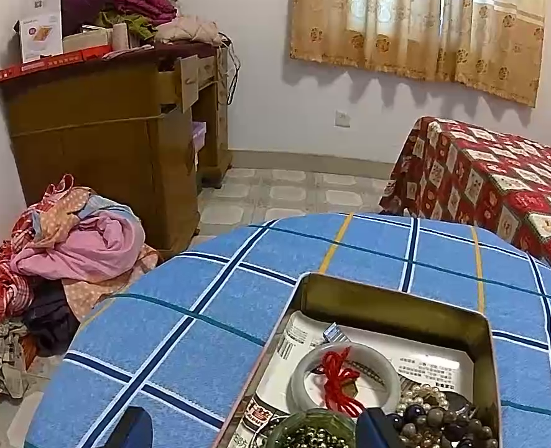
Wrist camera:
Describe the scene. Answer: A metal tin holding bracelets and beads sits on a surface covered with blue plaid cloth. Behind it are a brown wooden desk piled with items, a heap of clothes on the tiled floor, and a surface draped in red patterned fabric. A patterned yellowish curtain hangs on the far wall.
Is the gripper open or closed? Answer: Open
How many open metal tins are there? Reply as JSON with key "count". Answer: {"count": 1}
How far off is the blue checked tablecloth at x=185, y=333 from whoever took this picture? (Unit: mm) Answer: 267 millimetres
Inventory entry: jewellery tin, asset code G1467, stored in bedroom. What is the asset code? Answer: G1467
At what distance from the camera does pixel x=216, y=259 appear? (Unit: mm) Answer: 351 millimetres
Which is the closer of the two, pixel x=328, y=20 or the open tin at x=397, y=314? Answer: the open tin at x=397, y=314
